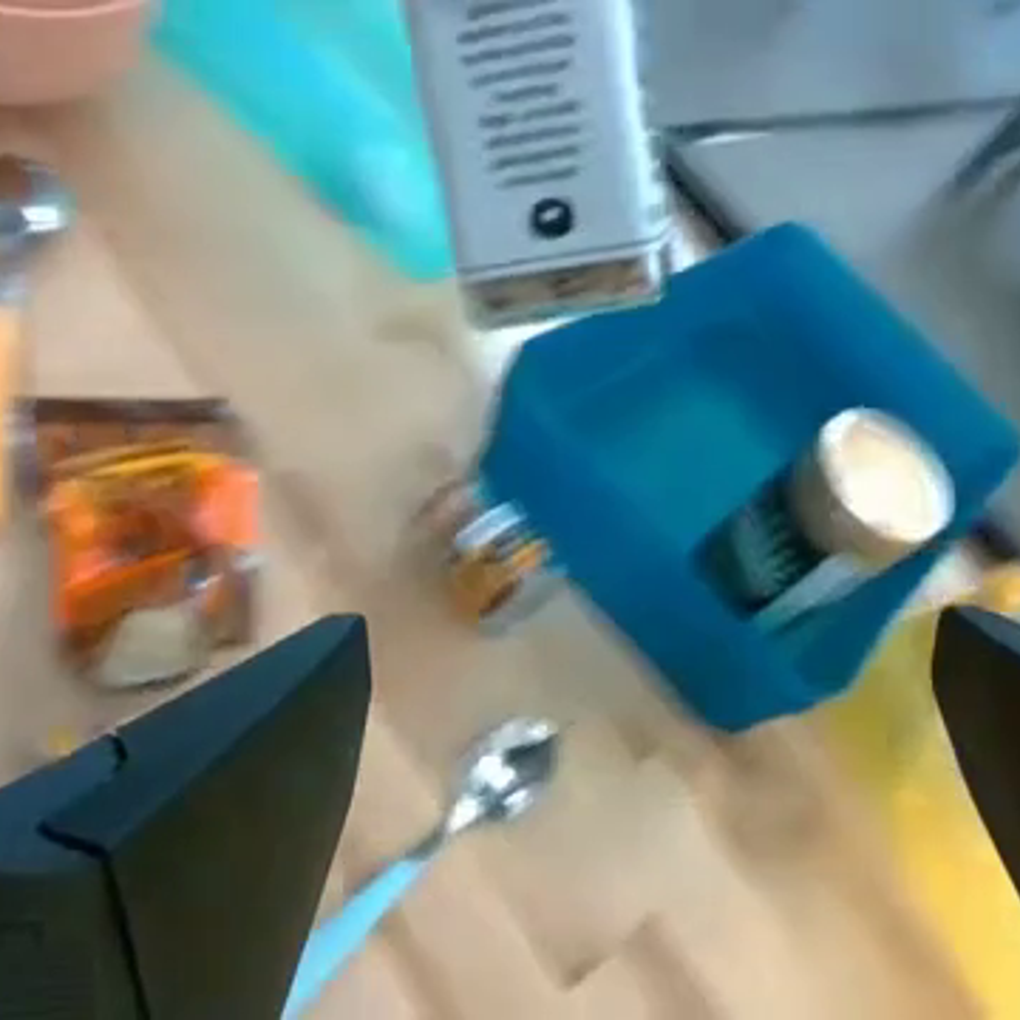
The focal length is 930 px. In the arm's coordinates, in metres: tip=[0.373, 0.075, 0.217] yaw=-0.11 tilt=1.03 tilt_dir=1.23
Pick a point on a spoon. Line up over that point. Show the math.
Spoon: at (485, 780)
Going straight down, the gripper lands at: (358, 977)
Error right in the image: about 0.035 m
Error up in the image: about 0.064 m
Image right, in the arm's axes = (cos(yaw), sin(yaw)) = (cos(-0.11), sin(-0.11)) = (0.994, -0.110)
Image up, in the arm's axes = (-sin(yaw), cos(yaw)) = (0.110, 0.994)
Move = error right * image right + error up * image up = 0.035 * (0.994, -0.110) + 0.064 * (0.110, 0.994) = (0.042, 0.060) m
New position = tip + move = (0.373, 0.075) + (0.042, 0.060) = (0.415, 0.135) m
Distance to move = sqrt(0.042^2 + 0.060^2) = 0.073 m
Lined up already (within 0.02 m)? 0.073 >= 0.02, so no
